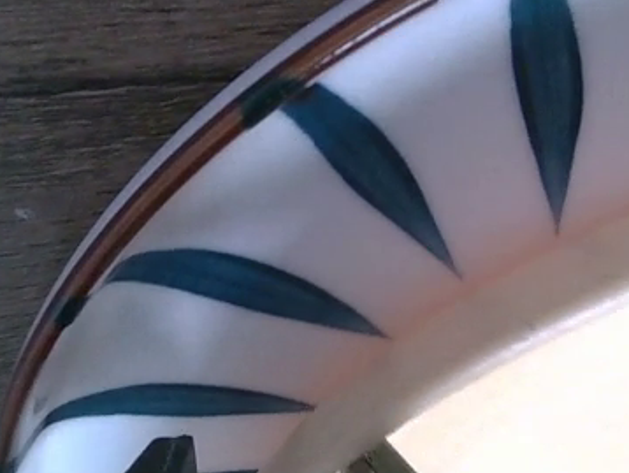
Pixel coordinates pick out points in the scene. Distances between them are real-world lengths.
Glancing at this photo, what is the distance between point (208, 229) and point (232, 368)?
0.03 meters

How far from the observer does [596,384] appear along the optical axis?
10.6 centimetres

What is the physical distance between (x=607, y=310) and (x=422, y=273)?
0.078 ft

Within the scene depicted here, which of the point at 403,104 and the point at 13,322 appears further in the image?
the point at 13,322

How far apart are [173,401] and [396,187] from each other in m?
0.05

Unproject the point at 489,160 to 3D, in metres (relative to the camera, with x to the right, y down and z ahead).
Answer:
(0.022, -0.009, 0.088)

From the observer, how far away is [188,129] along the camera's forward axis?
0.224 feet

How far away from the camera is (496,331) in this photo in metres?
0.10

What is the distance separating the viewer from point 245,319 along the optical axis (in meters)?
0.10

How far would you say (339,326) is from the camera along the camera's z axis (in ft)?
0.33

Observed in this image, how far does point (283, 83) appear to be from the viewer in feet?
0.21

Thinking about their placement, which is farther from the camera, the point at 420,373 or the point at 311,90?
the point at 420,373

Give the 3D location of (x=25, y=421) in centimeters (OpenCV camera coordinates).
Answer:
(-3.6, 2.3, 8.4)

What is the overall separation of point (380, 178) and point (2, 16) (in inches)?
1.87

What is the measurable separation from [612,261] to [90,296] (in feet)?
0.22

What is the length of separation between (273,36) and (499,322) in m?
0.05

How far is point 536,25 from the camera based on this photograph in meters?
0.08

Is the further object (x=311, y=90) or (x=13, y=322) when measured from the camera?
(x=13, y=322)

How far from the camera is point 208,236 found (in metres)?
0.08

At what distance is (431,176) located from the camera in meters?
0.09

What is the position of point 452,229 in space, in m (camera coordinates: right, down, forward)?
(0.018, -0.001, 0.093)
